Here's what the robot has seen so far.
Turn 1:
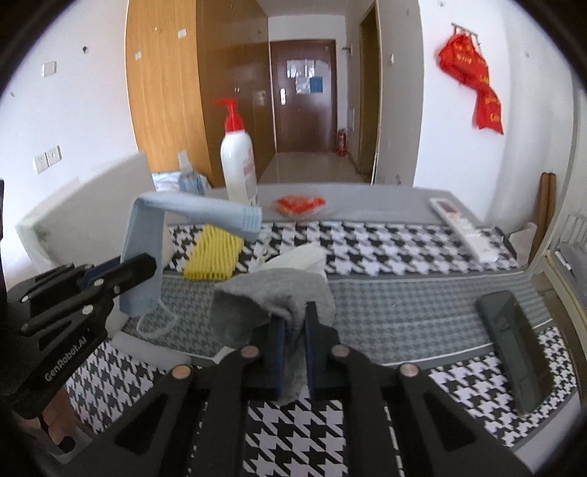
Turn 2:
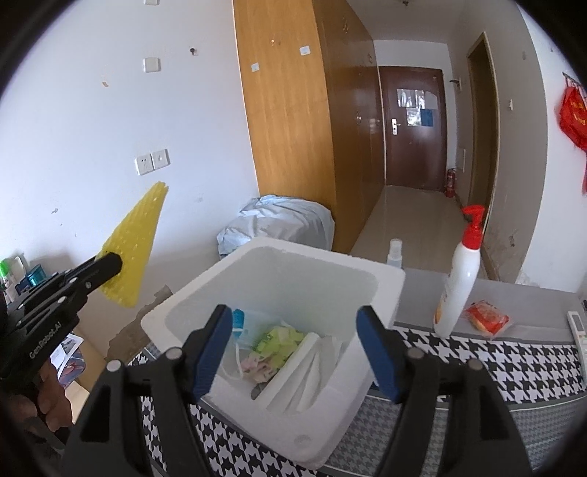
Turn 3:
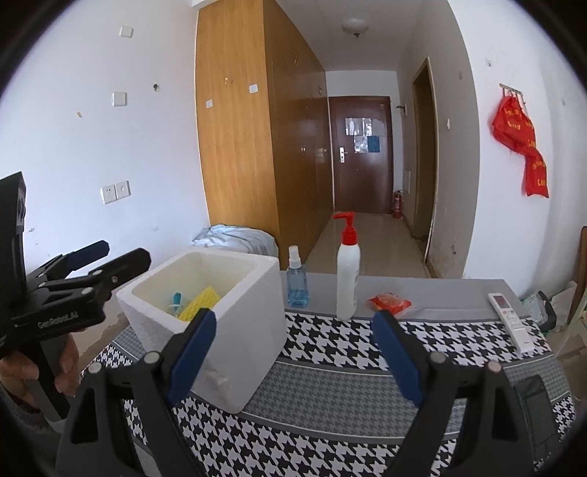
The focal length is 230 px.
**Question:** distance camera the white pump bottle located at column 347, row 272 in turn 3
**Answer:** 37 cm.

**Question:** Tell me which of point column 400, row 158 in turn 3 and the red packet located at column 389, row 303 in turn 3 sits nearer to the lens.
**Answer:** Should be the red packet located at column 389, row 303 in turn 3.

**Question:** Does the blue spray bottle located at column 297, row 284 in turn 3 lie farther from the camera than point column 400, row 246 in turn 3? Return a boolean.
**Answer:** false

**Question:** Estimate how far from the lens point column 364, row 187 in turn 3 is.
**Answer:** Its depth is about 361 cm.

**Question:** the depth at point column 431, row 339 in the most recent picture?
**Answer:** 32 cm or so.

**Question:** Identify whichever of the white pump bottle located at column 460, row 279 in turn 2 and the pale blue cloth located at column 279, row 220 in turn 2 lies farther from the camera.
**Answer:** The pale blue cloth, it's more distant.

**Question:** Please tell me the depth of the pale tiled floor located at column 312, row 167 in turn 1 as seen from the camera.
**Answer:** It's 290 cm away.

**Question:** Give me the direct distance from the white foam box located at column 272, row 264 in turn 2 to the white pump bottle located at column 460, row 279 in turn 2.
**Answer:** Close to 24 cm.

